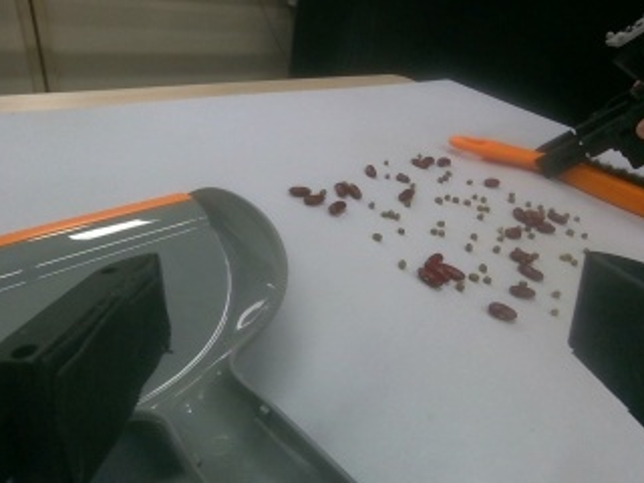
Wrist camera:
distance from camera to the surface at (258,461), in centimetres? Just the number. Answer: 14.9
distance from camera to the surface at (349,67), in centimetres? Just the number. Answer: 149.6
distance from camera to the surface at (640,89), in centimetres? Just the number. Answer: 36.5
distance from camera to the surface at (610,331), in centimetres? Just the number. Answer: 8.1
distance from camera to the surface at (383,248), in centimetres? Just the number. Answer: 27.0
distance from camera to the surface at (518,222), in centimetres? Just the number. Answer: 32.9
